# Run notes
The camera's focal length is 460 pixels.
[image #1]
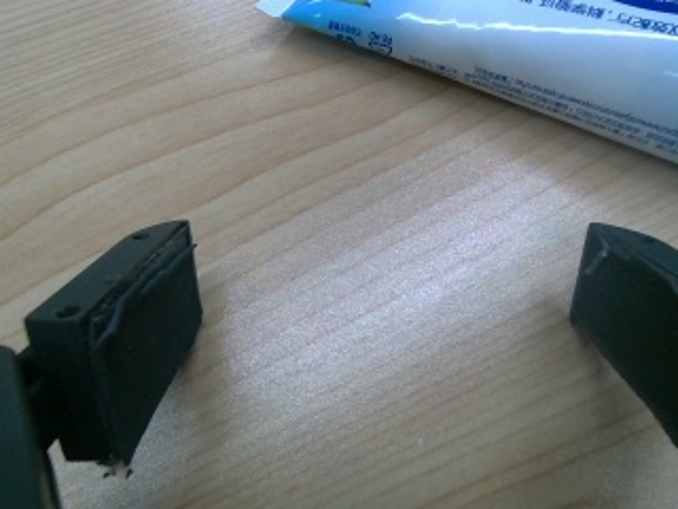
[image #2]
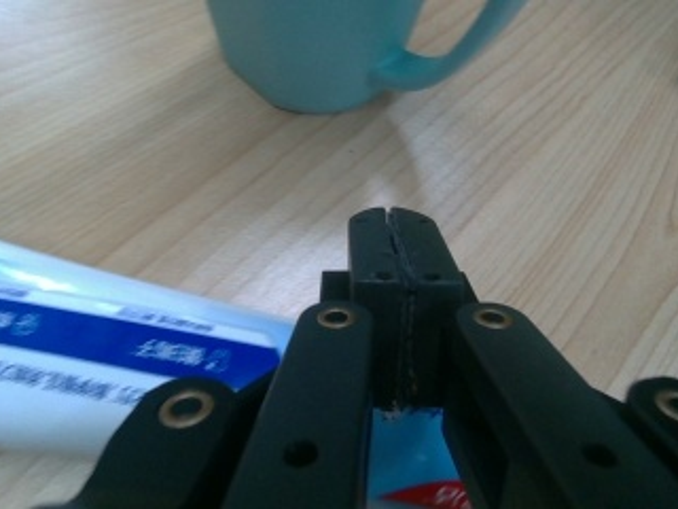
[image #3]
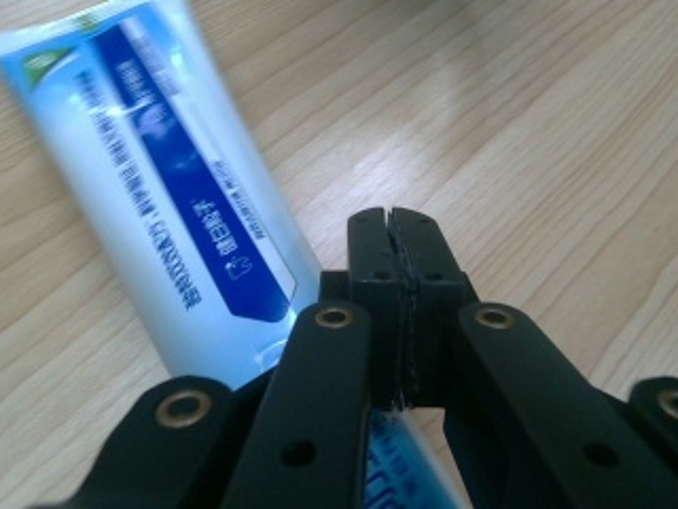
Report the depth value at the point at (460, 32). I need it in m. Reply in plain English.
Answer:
0.163 m or so.
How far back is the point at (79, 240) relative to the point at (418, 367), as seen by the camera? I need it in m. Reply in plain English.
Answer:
Estimated 0.042 m.
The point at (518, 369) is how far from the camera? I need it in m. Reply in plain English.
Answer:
0.063 m from the camera.
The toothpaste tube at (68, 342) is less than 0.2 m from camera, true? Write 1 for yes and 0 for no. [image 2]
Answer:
1
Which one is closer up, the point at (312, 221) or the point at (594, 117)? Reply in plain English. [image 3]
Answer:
It looks like the point at (312, 221) is nearer.
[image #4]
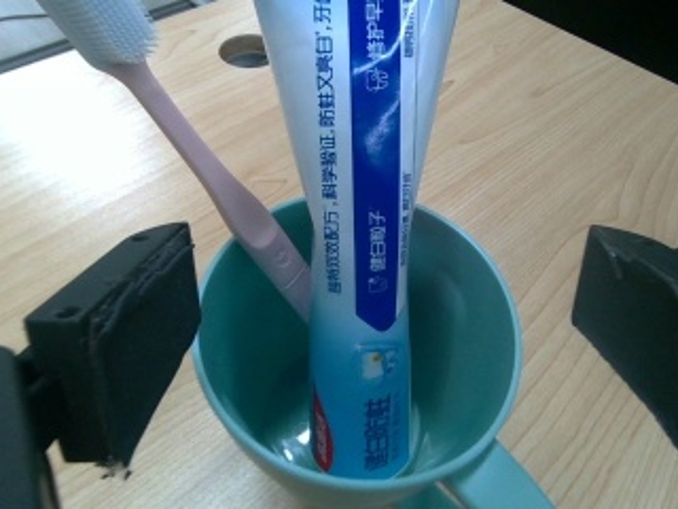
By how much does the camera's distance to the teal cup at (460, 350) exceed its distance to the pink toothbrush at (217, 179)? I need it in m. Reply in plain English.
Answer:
It's 0.033 m deeper.
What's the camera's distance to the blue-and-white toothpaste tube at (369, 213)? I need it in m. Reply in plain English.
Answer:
That's 0.106 m.
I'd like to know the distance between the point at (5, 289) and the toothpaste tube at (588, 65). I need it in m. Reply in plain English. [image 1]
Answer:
Somewhere around 0.144 m.
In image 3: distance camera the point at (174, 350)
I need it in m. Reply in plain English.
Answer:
The point at (174, 350) sits about 0.109 m away.
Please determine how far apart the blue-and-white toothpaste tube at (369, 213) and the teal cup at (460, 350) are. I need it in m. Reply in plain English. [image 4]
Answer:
That's roughly 0.074 m.
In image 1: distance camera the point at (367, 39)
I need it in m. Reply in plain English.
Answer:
The point at (367, 39) sits about 0.125 m away.
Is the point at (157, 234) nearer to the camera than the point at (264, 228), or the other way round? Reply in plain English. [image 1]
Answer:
It's the point at (157, 234).
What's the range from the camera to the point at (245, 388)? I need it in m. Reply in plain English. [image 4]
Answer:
The point at (245, 388) sits about 0.164 m away.
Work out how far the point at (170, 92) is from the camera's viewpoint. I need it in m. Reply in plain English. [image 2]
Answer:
It's 0.174 m away.
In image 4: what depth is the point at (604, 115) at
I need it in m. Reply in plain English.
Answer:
0.344 m, roughly.
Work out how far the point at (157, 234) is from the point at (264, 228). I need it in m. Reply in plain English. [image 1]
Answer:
About 0.032 m, straight-line.
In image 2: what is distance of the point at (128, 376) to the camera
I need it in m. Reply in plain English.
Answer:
Estimated at 0.104 m.
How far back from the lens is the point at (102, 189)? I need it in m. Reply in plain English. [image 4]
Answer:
Estimated at 0.277 m.
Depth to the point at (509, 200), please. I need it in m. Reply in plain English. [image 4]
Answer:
The depth is 0.287 m.
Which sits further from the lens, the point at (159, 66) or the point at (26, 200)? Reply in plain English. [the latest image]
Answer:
Probably the point at (159, 66).
